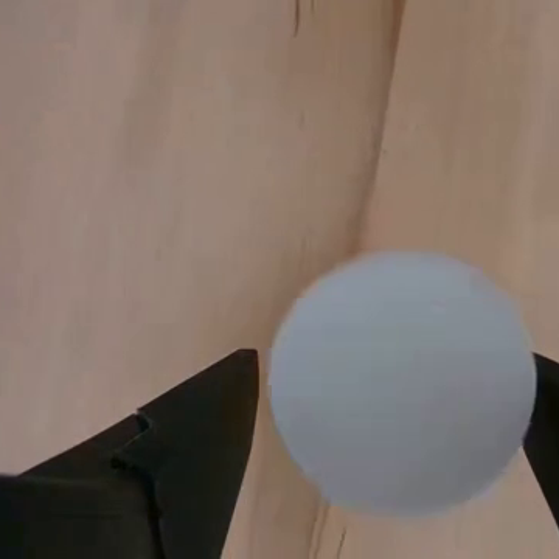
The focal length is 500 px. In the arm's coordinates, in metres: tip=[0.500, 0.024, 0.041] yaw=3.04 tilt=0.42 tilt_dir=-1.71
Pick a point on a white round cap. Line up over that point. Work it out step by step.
White round cap: at (402, 367)
Where the gripper would land: (392, 369)
Offset right in the picture ≈ 0.000 m
Offset up in the picture ≈ 0.003 m
Picture right, in the arm's axes = (cos(yaw), sin(yaw)) = (cos(3.04), sin(3.04)) = (-0.995, 0.101)
Picture up, in the arm's axes = (-sin(yaw), cos(yaw)) = (-0.101, -0.995)
Move = offset right × picture right + offset up × picture up = 0.000 × (-0.995, 0.101) + 0.003 × (-0.101, -0.995) = (0.000, -0.003) m
Target = tip + move = (0.500, 0.024) + (0.000, -0.003) = (0.500, 0.021) m
Length of the move = √(0.000² + (-0.003)²) = 0.003 m
Lined up to begin with (within 0.02 m)? 0.003 < 0.02, so yes
